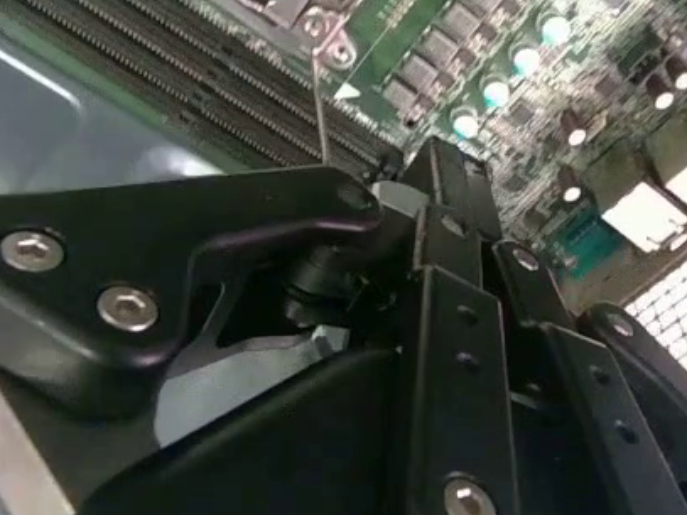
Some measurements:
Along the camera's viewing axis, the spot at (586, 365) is 9.1 cm out.
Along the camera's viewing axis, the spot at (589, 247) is 23.6 cm out.
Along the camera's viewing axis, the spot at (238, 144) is 23.7 cm out.
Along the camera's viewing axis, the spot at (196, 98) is 22.8 cm out.
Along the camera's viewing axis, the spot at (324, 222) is 10.2 cm out.
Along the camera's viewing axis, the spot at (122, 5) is 21.1 cm out.
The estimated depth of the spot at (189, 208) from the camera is 9.1 cm.
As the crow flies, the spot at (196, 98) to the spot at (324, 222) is 14.2 cm.
